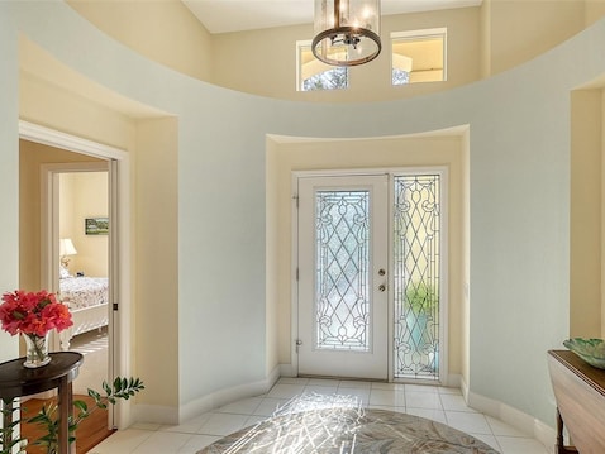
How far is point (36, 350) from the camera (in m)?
1.470
